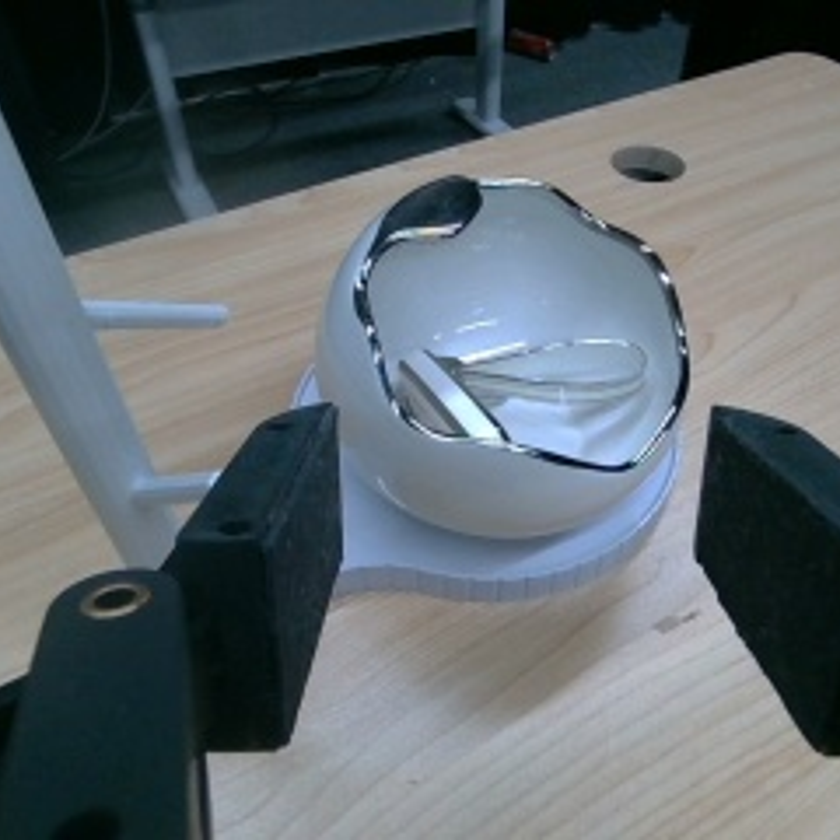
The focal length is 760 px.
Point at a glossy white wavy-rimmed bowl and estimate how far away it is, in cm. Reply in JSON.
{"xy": [488, 271], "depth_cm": 30.5}
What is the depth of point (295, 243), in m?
0.443
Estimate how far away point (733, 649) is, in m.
0.274
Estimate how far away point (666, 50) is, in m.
2.396
